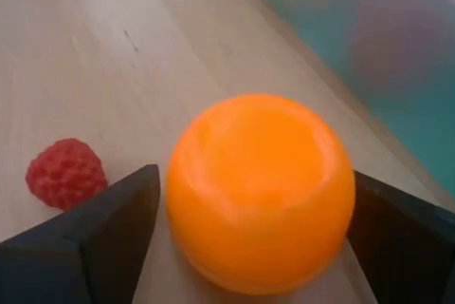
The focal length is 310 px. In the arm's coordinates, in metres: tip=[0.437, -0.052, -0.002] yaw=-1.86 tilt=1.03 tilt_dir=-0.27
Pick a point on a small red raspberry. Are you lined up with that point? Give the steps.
Small red raspberry: at (64, 174)
Going straight down, the gripper lands at: (250, 183)
Gap right in the picture ≈ -0.062 m
Gap up in the picture ≈ -0.001 m
Picture right, in the arm's axes = (cos(yaw), sin(yaw)) = (cos(-1.86), sin(-1.86)) = (-0.285, -0.958)
Picture up, in the arm's axes = (-sin(yaw), cos(yaw)) = (0.958, -0.285)
Move = gap right * picture right + gap up * picture up = -0.062 * (-0.285, -0.958) + (-0.001) * (0.958, -0.285) = (0.017, 0.060) m
Target = tip + move = (0.437, -0.052) + (0.017, 0.060) = (0.454, 0.008) m
Distance to move = sqrt(0.017^2 + 0.060^2) = 0.062 m
Lined up (within 0.02 m)? 0.062 >= 0.02, so no
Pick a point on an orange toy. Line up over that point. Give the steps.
Orange toy: at (261, 180)
Going straight down, the gripper lands at: (250, 183)
Gap right in the picture ≈ 0.000 m
Gap up in the picture ≈ -0.015 m
Picture right, in the arm's axes = (cos(yaw), sin(yaw)) = (cos(-1.86), sin(-1.86)) = (-0.285, -0.958)
Picture up, in the arm's axes = (-sin(yaw), cos(yaw)) = (0.958, -0.285)
Move = gap right * picture right + gap up * picture up = 0.000 * (-0.285, -0.958) + (-0.015) * (0.958, -0.285) = (-0.014, 0.004) m
Target = tip + move = (0.437, -0.052) + (-0.014, 0.004) = (0.423, -0.048) m
Distance to move = sqrt((-0.014)^2 + 0.004^2) = 0.015 m
Lined up before moving (within 0.02 m)? 0.015 < 0.02, so yes
